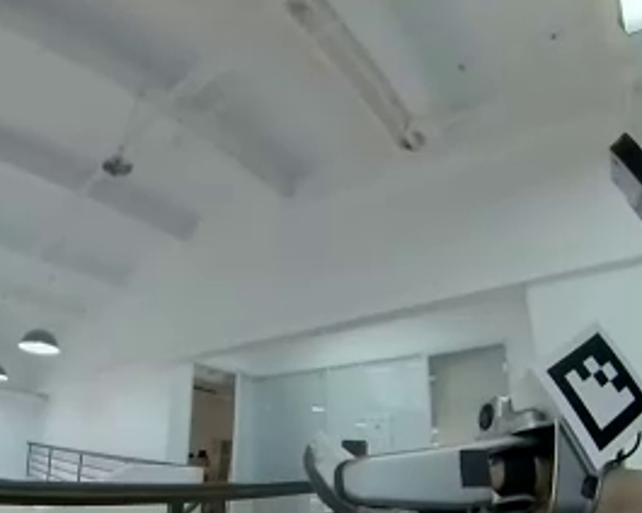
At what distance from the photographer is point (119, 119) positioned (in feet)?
9.74

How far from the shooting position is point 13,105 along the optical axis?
248.0cm

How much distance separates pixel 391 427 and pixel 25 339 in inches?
186.88

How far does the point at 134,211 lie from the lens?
3.81 m

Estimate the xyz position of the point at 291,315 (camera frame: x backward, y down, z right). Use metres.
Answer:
(-3.298, 0.517, -0.242)

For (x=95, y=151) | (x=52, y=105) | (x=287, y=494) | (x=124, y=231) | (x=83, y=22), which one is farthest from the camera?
(x=124, y=231)

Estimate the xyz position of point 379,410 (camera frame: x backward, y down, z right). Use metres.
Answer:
(-4.610, 1.882, 0.825)

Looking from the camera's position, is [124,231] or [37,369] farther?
[37,369]

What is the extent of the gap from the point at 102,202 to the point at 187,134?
121.6cm

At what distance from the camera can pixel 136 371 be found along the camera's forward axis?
14.749ft

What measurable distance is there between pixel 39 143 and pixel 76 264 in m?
2.06

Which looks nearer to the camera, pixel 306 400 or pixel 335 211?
pixel 335 211

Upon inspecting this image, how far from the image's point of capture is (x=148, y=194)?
385.7cm

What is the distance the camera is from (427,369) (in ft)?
15.02

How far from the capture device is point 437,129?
10.221 ft

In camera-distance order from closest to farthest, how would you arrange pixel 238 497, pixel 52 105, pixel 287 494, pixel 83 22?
pixel 238 497, pixel 287 494, pixel 83 22, pixel 52 105

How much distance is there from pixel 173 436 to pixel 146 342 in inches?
50.60

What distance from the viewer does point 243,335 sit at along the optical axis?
136.59 inches

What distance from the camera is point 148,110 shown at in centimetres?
274.7

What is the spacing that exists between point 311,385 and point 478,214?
332.0 centimetres

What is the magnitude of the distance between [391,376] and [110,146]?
164.16 inches

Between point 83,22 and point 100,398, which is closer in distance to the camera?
point 83,22

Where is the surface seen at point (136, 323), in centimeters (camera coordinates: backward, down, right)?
(-440.9, 82.3, -239.8)
